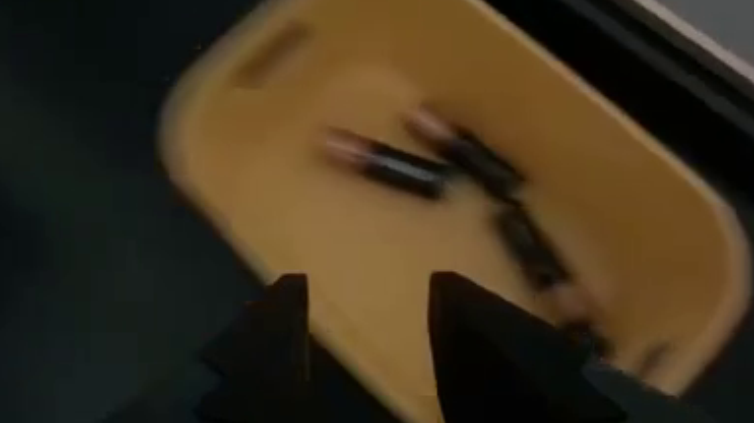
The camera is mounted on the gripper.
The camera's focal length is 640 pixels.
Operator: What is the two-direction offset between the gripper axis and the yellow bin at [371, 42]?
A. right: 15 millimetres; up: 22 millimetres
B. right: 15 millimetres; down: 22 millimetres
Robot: A. right: 15 millimetres; up: 22 millimetres
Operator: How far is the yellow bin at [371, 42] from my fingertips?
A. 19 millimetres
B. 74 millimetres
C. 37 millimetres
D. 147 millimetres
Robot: D. 147 millimetres
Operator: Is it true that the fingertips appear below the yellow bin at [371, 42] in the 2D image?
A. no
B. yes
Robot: B. yes
